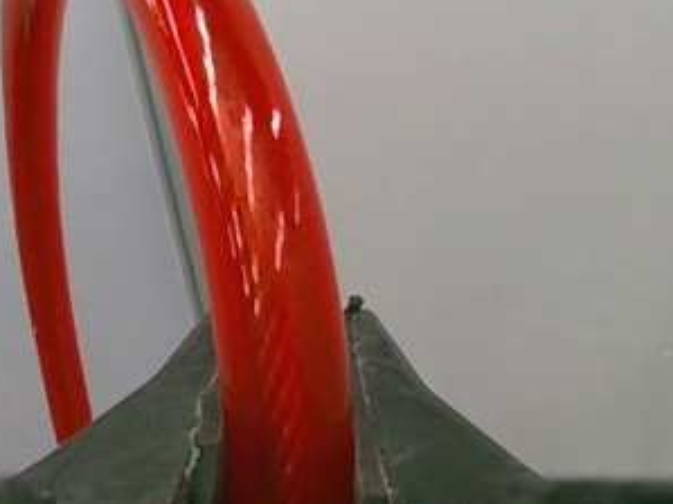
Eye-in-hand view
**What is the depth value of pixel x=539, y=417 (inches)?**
roughly 32.7 inches

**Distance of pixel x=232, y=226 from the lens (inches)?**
roughly 3.8 inches

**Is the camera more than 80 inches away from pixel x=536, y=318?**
no

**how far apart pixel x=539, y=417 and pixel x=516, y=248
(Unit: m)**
roughly 0.156 meters

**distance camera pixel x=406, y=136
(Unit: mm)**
roughly 796 millimeters

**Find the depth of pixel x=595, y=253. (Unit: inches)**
roughly 28.8 inches

